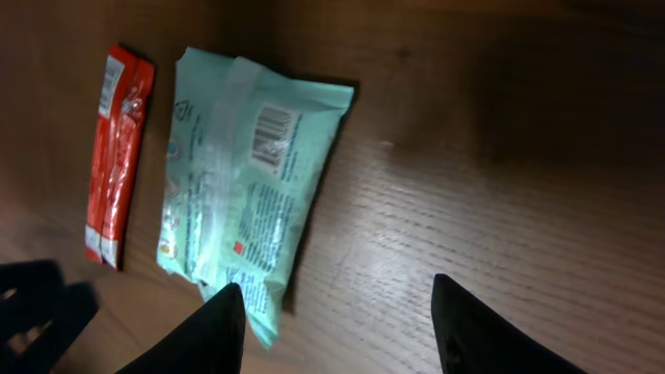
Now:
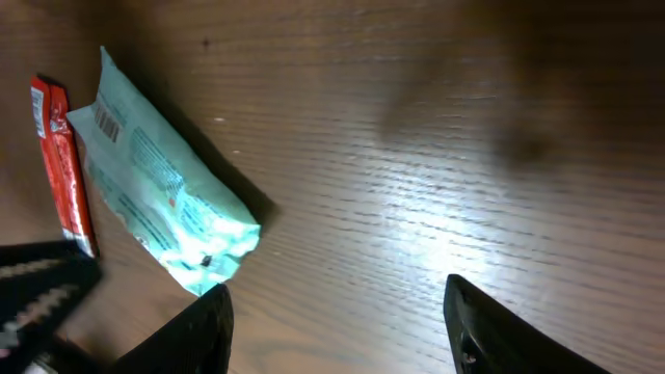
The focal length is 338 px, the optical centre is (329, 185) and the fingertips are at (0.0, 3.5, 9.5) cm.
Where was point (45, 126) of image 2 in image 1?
[113, 104]
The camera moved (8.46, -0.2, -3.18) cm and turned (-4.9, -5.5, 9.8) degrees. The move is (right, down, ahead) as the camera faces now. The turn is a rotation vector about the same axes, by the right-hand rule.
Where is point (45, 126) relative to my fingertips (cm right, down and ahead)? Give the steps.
In image 1: (113, 104)
Lens distortion: small
Without the rotation = (113, 104) rotated by (4.9, 5.5, -9.8) degrees = (140, 113)
Parallax in x = 140 - 45 = 95 px
Pixels from centre = 140 - 329 = -189 px
Depth = (focal length * move right - pixels from centre * move ahead) / parallax = (338 * 8.46 - (-189) * (-3.18)) / 95 = (2859.48 - 601.02) / 95 = 2258.46 / 95 = 23.8 cm
Right of the camera: about -20.3 cm
Down from the camera: about -4.3 cm
From the fingertips = (right, down, depth) - fingertips = (-20.3, -4.3, 23.8) - (0.0, 3.5, 9.5) = (-20.3, -7.8, 14.3) cm
Between the fingers? no
